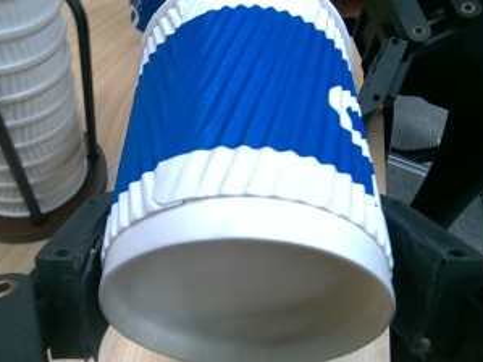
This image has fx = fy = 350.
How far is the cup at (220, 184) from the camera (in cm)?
7.1
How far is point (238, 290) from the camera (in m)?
0.07
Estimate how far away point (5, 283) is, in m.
0.07
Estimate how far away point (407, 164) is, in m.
1.20
